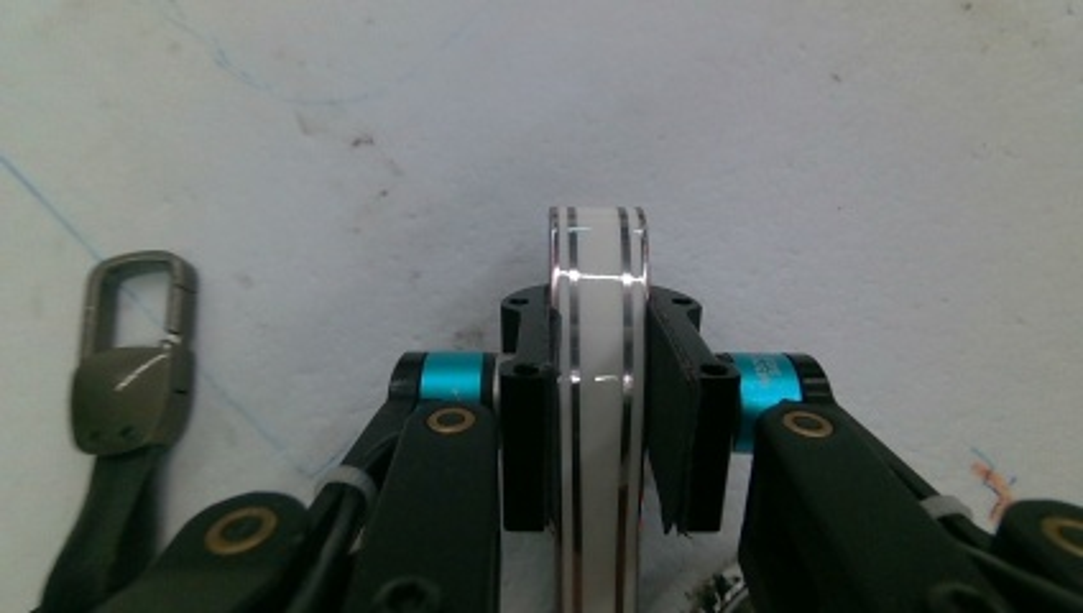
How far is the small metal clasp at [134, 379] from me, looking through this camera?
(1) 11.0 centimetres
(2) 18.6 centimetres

1

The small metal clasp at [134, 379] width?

2.2 centimetres

